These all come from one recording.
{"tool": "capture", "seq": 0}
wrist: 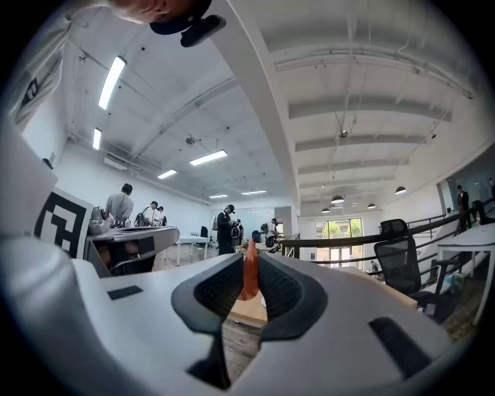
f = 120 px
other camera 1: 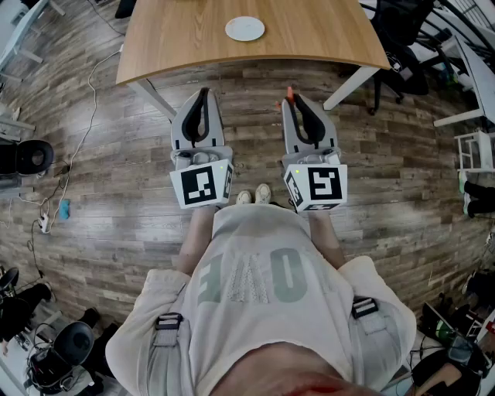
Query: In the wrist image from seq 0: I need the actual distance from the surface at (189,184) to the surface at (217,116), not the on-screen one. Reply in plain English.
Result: The surface at (217,116) lies at a distance from the surface at (189,184) of about 14.5 ft.
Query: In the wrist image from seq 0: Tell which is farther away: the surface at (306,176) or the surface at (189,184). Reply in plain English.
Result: From the camera's viewpoint, the farther of the surface at (306,176) and the surface at (189,184) is the surface at (189,184).
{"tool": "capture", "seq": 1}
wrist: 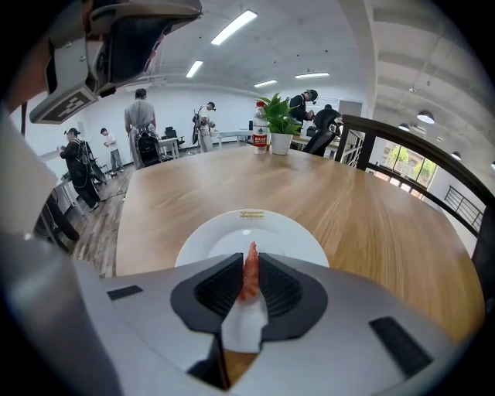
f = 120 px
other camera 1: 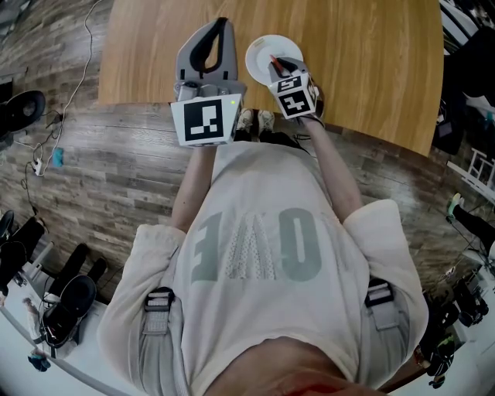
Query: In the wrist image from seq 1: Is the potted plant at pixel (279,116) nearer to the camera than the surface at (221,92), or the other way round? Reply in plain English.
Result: Looking at the surface at (221,92) and the potted plant at pixel (279,116), what sits nearer the lens is the potted plant at pixel (279,116).
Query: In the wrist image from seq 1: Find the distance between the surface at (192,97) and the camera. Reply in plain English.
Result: In camera coordinates, the surface at (192,97) has a depth of 12.5 ft.
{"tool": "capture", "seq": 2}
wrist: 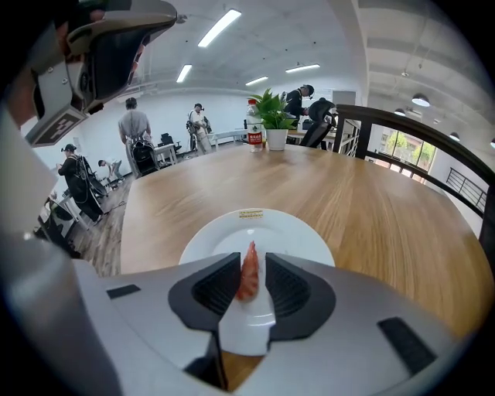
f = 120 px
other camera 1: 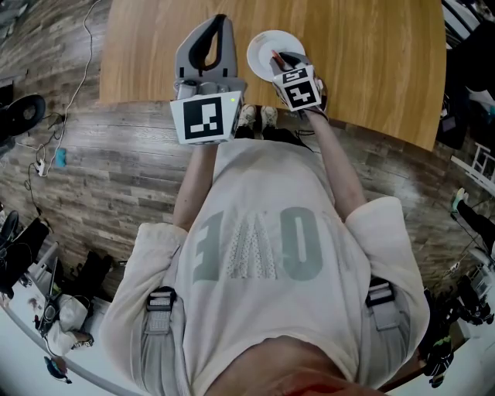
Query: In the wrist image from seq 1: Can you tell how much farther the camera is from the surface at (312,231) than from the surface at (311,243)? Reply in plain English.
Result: With the surface at (311,243) set to zero depth, the surface at (312,231) sits at 0.1 ft.
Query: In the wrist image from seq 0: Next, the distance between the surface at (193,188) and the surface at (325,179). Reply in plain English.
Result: The Euclidean distance from the surface at (193,188) to the surface at (325,179) measures 22.3 ft.
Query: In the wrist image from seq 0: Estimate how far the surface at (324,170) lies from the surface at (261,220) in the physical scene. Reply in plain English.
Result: The surface at (261,220) and the surface at (324,170) sit about 12.6 ft from each other.
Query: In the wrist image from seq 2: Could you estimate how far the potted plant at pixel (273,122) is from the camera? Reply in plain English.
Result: The photo places the potted plant at pixel (273,122) at a depth of 1.6 ft.
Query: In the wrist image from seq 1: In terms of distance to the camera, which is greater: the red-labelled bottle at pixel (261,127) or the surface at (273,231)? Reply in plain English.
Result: Of the red-labelled bottle at pixel (261,127) and the surface at (273,231), the more remote from the camera is the red-labelled bottle at pixel (261,127).
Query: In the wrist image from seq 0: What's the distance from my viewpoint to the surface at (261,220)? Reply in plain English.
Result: The camera sees the surface at (261,220) at a depth of 20.0 ft.
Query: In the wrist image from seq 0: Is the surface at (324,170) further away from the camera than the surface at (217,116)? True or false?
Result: True.
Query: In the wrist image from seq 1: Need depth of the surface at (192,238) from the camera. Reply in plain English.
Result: The depth of the surface at (192,238) is 0.4 ft.
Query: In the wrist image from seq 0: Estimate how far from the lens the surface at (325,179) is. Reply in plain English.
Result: The distance between the lens and the surface at (325,179) is 16.4 ft.
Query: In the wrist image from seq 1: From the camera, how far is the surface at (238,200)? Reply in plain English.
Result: The surface at (238,200) has a depth from the camera of 0.7 ft.
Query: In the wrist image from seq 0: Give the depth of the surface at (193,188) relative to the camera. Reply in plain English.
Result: The camera is separated from the surface at (193,188) by 19.8 ft.
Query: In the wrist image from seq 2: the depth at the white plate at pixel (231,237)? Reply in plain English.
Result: The estimated depth of the white plate at pixel (231,237) from the camera is 0.5 ft.
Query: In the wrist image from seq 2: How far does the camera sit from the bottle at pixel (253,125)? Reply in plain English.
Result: The camera depth at the bottle at pixel (253,125) is 1.5 ft.
